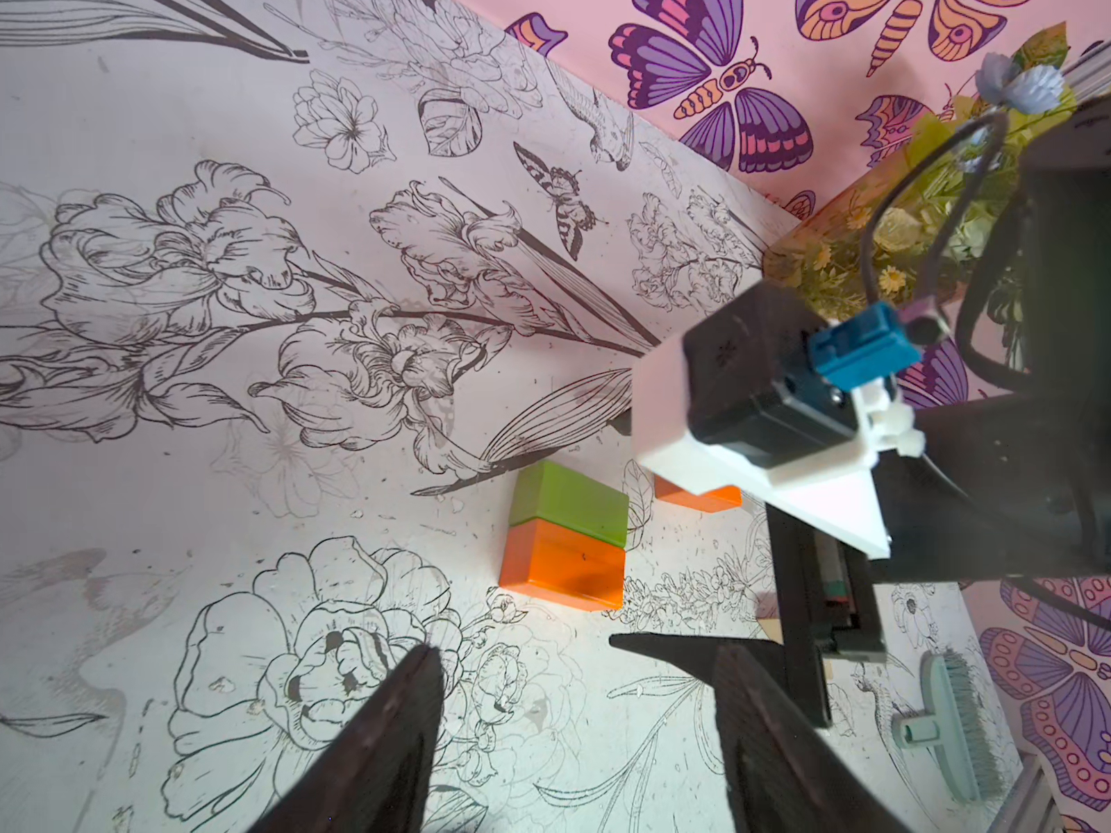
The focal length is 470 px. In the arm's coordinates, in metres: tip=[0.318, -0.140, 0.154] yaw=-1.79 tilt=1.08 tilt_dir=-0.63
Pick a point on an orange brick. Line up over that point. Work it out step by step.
Orange brick: at (565, 568)
Going straight down, the gripper lands at: (380, 669)
Error right in the image: about 0.073 m
Error up in the image: about 0.043 m
Image right, in the arm's axes = (cos(yaw), sin(yaw)) = (cos(-1.79), sin(-1.79)) = (-0.217, -0.976)
Image up, in the arm's axes = (-sin(yaw), cos(yaw)) = (0.976, -0.217)
Move = error right * image right + error up * image up = 0.073 * (-0.217, -0.976) + 0.043 * (0.976, -0.217) = (0.026, -0.081) m
Goal = tip + move = (0.318, -0.140) + (0.026, -0.081) = (0.344, -0.221) m
Length of the move = sqrt(0.026^2 + (-0.081)^2) = 0.085 m
Lined up before the move (within 0.02 m)? 0.085 >= 0.02, so no
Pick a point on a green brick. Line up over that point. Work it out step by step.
Green brick: at (556, 495)
Going straight down, the gripper lands at: (380, 669)
Error right in the image: about 0.067 m
Error up in the image: about 0.076 m
Image right, in the arm's axes = (cos(yaw), sin(yaw)) = (cos(-1.79), sin(-1.79)) = (-0.217, -0.976)
Image up, in the arm's axes = (-sin(yaw), cos(yaw)) = (0.976, -0.217)
Move = error right * image right + error up * image up = 0.067 * (-0.217, -0.976) + 0.076 * (0.976, -0.217) = (0.060, -0.082) m
Goal = tip + move = (0.318, -0.140) + (0.060, -0.082) = (0.378, -0.222) m
Length of the move = sqrt(0.060^2 + (-0.082)^2) = 0.102 m
Lined up before the move (within 0.02 m)? 0.102 >= 0.02, so no
